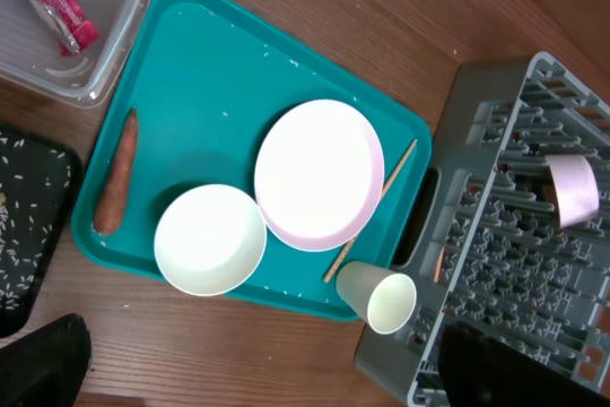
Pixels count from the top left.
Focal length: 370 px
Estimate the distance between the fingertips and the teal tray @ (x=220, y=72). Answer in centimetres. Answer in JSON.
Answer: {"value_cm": 35.6}
